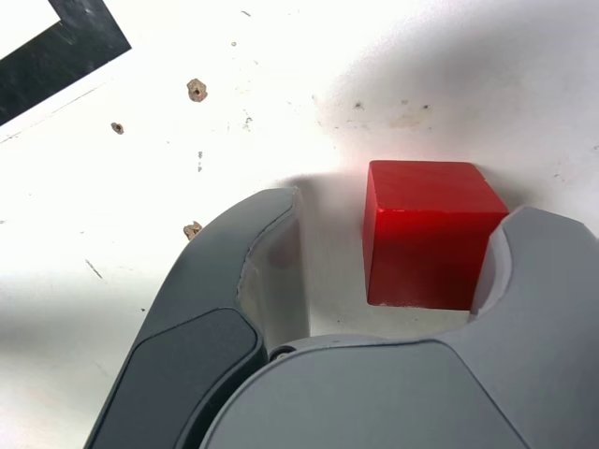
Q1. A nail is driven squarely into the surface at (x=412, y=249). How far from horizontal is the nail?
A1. roughly 88°

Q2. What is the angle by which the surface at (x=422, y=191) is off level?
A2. roughly 90°

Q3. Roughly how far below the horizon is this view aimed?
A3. roughly 59°

